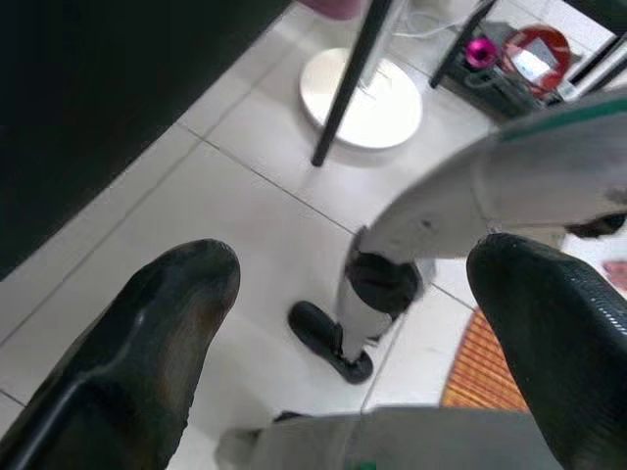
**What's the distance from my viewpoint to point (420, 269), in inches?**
16.8 inches.

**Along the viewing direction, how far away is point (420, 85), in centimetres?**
111.1 centimetres.

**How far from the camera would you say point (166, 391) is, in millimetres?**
67 millimetres.

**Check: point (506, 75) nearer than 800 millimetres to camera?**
No.

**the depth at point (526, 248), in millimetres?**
86 millimetres.

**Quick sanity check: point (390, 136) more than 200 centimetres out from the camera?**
No.

